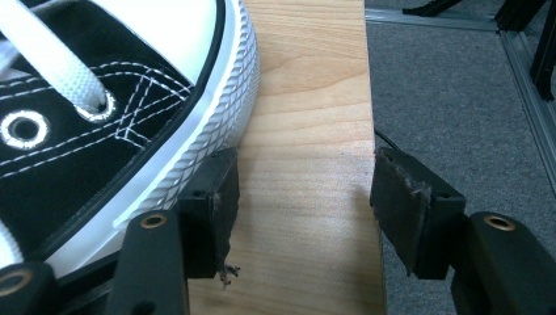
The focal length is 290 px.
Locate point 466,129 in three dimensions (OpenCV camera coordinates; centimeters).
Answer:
(51.4, -7.6, 77.1)

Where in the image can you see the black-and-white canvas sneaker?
(99, 131)

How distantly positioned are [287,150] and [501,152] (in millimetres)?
838

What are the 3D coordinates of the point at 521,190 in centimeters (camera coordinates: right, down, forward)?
(58.7, 8.1, 68.1)

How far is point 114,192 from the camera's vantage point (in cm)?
8.1

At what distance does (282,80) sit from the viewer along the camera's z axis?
5.71 inches

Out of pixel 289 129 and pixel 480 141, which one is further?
pixel 480 141

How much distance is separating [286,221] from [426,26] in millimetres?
1124

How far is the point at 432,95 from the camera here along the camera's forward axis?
83.2 cm

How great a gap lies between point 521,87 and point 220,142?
106.9cm

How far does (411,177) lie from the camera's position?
0.241 ft

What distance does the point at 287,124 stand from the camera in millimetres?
132

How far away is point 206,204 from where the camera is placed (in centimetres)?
6.6

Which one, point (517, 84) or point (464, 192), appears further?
point (517, 84)

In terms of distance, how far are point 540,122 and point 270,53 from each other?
3.120 ft

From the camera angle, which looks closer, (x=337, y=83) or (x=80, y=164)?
(x=80, y=164)

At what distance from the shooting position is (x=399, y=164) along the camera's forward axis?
0.080m

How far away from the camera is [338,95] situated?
140 millimetres
